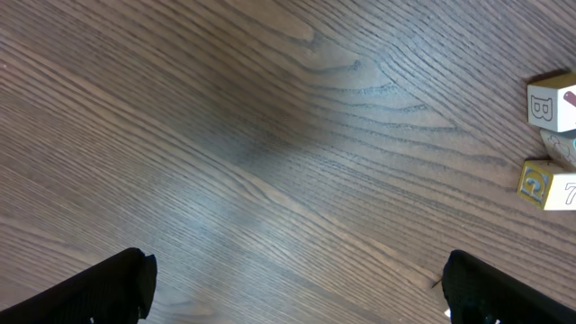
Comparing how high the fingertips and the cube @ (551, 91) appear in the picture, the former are lower.
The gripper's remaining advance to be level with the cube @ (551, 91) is 124 mm.
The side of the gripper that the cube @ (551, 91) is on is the right.
